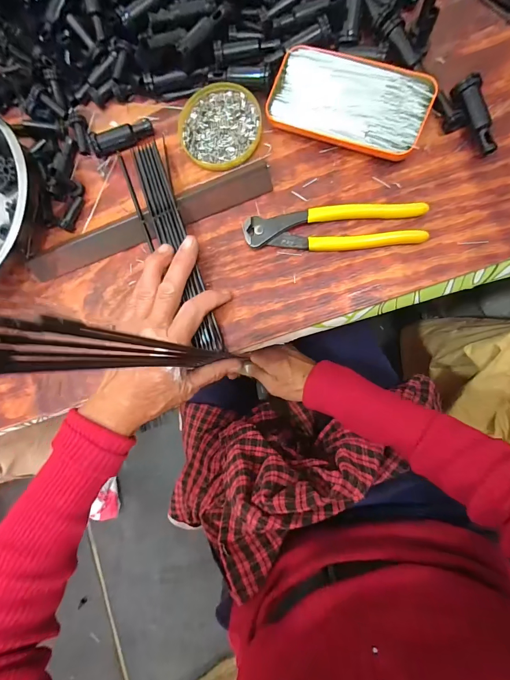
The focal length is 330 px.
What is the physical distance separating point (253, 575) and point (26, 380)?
13.00 inches

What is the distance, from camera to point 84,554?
1.125 m

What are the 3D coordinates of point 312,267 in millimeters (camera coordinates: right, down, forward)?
(56, -71, 317)

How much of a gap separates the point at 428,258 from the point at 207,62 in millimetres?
295

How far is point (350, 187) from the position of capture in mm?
314

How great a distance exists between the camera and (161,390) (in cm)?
30.1

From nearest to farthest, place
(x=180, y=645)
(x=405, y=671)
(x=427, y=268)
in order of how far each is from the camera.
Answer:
(x=405, y=671) → (x=427, y=268) → (x=180, y=645)

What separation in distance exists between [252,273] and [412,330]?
2.576ft

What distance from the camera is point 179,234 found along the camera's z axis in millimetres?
321

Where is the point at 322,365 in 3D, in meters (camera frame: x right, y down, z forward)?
(0.087, 0.033, 0.416)

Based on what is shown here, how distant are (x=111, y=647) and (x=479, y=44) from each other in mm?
1764

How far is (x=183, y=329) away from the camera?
0.295 m

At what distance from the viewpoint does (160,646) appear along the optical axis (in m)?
1.062

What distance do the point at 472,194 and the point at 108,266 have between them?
363mm

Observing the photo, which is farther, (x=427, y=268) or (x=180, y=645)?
(x=180, y=645)

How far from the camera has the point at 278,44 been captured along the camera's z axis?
1.064ft

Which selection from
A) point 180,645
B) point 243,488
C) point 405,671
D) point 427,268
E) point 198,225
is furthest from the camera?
point 180,645

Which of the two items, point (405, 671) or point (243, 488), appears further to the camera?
point (243, 488)

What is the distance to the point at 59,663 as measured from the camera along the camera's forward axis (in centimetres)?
106.6

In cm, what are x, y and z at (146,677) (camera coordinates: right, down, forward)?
(-35.5, 109.9, 105.8)

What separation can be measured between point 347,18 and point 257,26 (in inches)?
3.57

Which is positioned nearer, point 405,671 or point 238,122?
point 405,671

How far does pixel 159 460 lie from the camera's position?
3.738 feet
